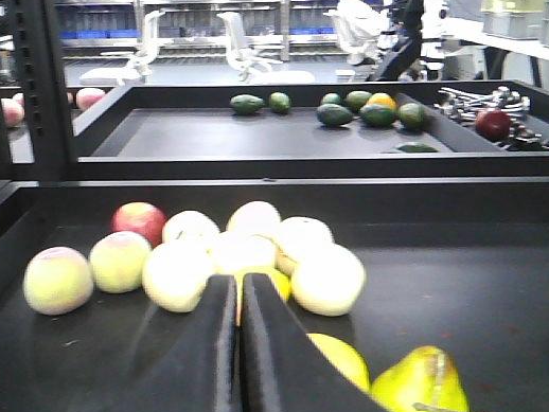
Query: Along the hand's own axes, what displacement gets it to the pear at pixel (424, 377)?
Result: Right: 5.8in; down: 8.4in; forward: 8.7in
